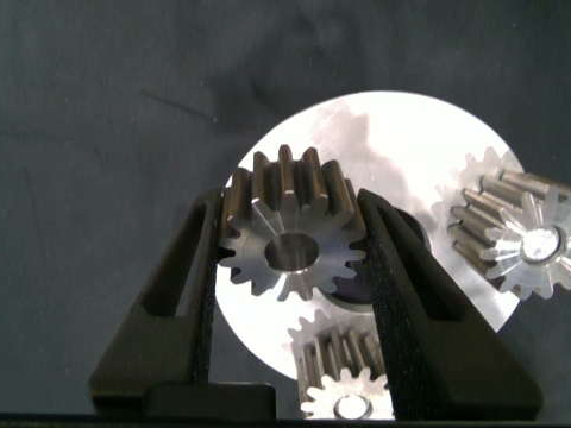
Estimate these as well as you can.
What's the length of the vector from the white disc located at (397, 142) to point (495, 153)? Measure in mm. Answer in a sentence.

In the real scene, the white disc located at (397, 142) and point (495, 153) are separated by 39 mm, point to point.

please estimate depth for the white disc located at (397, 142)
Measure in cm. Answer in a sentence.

From the viewpoint of this photo, the white disc located at (397, 142) is 15.3 cm away.

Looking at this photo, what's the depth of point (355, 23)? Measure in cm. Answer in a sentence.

The camera is separated from point (355, 23) by 14.6 cm.

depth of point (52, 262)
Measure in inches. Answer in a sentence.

The z-distance from the camera to point (52, 262) is 6.6 in.

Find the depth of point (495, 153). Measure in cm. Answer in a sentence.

The depth of point (495, 153) is 15.7 cm.

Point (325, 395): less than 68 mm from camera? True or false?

false

